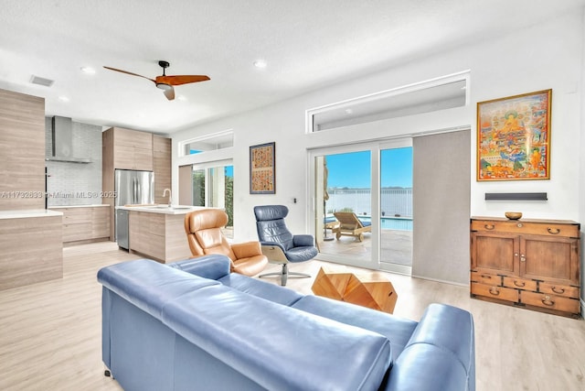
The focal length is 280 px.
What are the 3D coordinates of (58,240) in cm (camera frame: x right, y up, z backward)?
(-309, -59, -366)

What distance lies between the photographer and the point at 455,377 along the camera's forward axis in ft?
2.49

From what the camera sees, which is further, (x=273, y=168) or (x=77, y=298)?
(x=273, y=168)

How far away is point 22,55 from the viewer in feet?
11.2

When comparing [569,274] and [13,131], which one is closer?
[569,274]

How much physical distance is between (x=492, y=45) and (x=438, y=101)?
1333mm

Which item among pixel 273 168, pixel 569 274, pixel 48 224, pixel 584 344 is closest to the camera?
pixel 584 344

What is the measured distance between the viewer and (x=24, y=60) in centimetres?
356

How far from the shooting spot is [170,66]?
3693mm

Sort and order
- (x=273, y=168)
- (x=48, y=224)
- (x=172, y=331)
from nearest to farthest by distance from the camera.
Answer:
(x=172, y=331)
(x=48, y=224)
(x=273, y=168)

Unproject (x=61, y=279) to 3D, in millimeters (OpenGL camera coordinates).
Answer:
(-3026, -1102, -3629)

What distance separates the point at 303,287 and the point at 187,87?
360 cm

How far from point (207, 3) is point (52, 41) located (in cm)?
200

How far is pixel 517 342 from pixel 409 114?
364 centimetres

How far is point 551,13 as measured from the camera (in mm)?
2676

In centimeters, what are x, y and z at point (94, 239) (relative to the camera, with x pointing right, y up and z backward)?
(-462, -103, -647)

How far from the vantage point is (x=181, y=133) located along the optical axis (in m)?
7.45

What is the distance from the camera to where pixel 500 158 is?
3.01 meters

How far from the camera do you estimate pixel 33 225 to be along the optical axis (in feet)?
11.4

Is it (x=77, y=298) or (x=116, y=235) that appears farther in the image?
(x=116, y=235)

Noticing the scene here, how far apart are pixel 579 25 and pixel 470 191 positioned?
6.02 feet

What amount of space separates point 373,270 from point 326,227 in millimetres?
1048

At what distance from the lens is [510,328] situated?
231 cm
